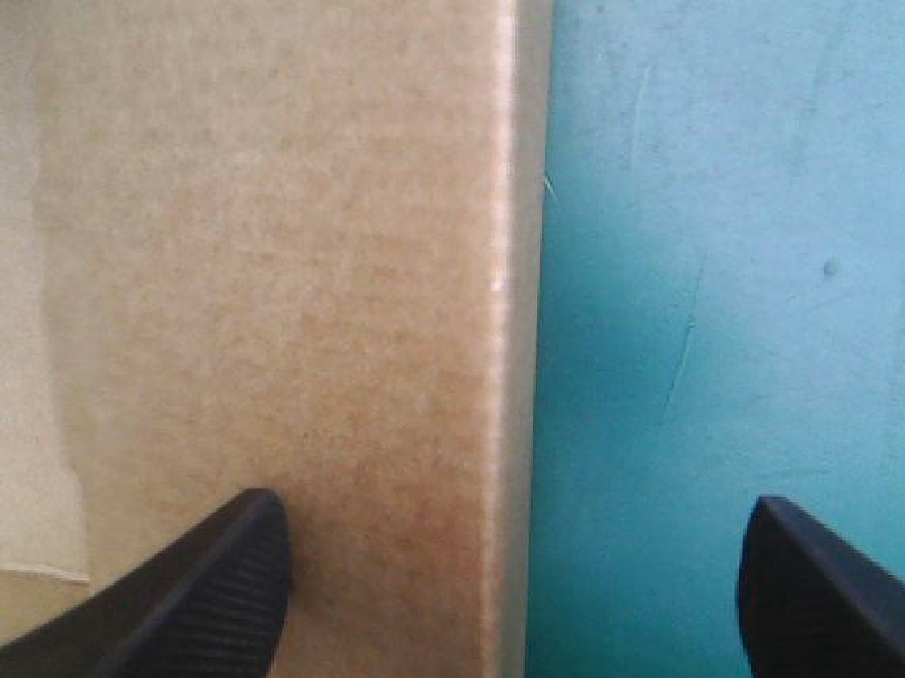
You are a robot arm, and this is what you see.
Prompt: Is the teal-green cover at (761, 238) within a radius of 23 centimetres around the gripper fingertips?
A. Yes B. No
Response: A.

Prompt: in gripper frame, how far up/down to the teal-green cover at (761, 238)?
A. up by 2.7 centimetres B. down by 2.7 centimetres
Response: A.

